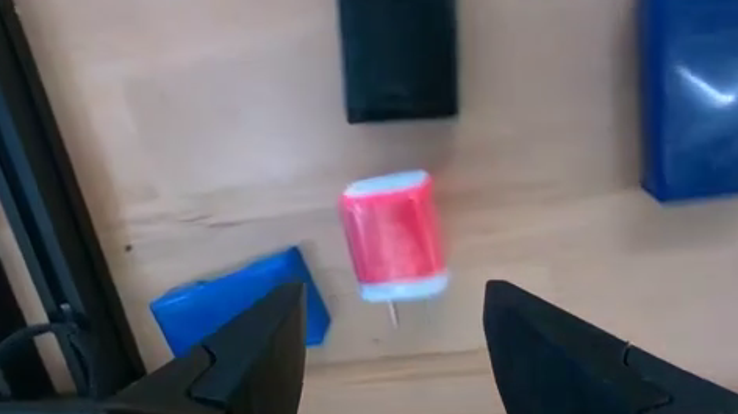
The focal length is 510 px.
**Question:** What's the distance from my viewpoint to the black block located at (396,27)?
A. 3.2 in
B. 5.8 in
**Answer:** B

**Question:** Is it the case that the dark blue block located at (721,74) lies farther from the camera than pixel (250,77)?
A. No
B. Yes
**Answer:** A

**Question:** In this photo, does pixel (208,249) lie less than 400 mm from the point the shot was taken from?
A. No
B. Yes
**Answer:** B

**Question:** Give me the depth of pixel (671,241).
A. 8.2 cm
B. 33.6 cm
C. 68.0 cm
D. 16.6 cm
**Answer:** D

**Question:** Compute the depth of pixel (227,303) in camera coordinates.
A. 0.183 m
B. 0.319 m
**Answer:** A

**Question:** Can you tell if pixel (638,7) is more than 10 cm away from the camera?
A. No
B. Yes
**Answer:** B

